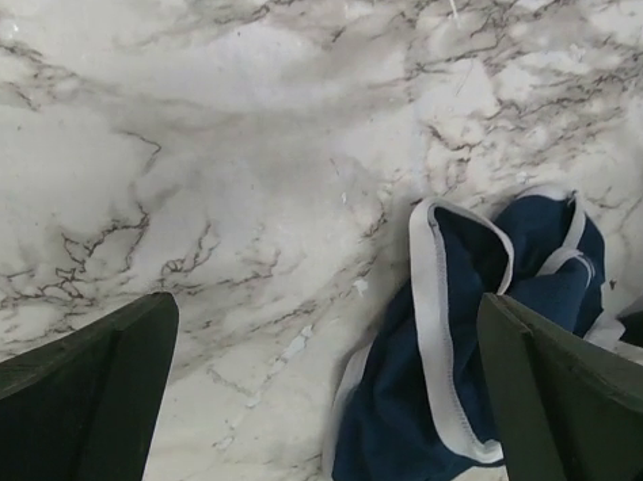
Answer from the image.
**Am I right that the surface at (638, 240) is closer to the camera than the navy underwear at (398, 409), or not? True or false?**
False

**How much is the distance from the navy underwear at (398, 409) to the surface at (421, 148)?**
11.9 cm

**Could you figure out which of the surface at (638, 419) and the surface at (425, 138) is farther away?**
The surface at (425, 138)

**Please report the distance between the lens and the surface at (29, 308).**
20.0 cm

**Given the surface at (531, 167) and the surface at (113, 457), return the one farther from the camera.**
The surface at (531, 167)

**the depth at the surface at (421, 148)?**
24.2 cm

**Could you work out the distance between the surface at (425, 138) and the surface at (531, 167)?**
6.7 cm

